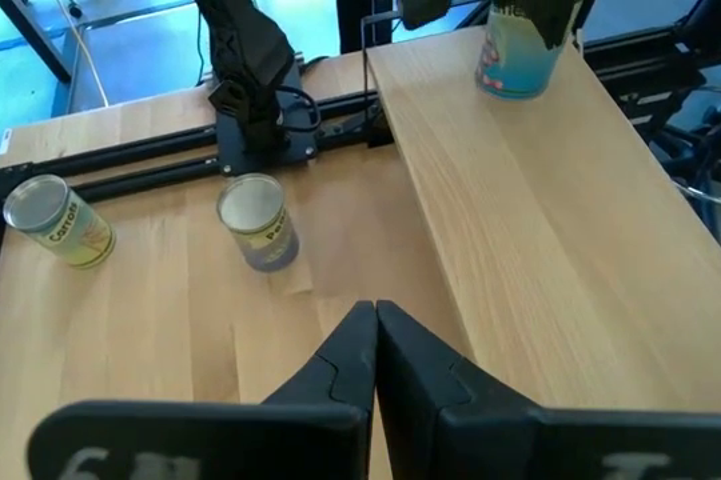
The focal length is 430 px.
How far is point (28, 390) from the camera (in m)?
0.457
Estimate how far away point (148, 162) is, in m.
0.589
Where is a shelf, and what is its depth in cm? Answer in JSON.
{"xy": [529, 228], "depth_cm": 33.1}
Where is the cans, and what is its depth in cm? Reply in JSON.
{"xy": [258, 223], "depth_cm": 41.9}
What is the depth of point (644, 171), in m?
0.345
